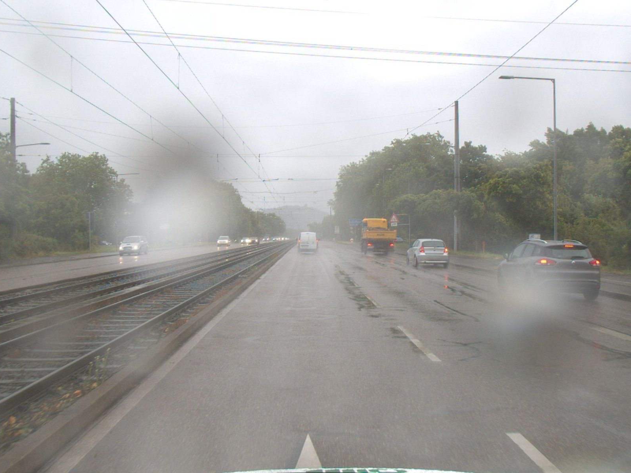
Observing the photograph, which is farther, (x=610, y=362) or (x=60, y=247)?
(x=60, y=247)

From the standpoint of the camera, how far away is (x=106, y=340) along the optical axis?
34.4 feet

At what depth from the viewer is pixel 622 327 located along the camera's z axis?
1107 centimetres

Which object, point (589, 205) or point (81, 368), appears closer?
point (81, 368)

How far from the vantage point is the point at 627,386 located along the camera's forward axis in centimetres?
671

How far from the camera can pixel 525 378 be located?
22.8 ft

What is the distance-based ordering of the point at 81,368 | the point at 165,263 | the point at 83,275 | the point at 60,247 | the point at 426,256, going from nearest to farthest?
the point at 81,368
the point at 83,275
the point at 426,256
the point at 165,263
the point at 60,247

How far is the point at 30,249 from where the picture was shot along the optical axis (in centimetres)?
4859

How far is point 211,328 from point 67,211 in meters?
55.2

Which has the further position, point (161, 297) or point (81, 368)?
point (161, 297)

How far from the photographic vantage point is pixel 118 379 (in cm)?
643

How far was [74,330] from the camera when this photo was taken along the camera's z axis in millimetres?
11011

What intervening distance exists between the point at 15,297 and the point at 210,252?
3743cm

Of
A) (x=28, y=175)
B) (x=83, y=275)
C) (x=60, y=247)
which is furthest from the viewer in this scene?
(x=60, y=247)

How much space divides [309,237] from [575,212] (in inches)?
865

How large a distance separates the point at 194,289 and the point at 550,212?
847 inches

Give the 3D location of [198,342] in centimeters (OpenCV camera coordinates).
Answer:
(-168, 145, 917)

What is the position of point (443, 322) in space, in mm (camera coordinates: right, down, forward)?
(2333, 1487, 11582)

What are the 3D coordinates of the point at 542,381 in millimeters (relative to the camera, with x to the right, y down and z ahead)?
(2442, 1490, 6827)

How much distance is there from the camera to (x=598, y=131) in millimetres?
64938

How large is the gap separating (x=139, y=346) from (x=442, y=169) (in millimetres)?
72756

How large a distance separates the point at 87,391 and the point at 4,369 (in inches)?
94.3

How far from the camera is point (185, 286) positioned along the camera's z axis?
21.3 metres
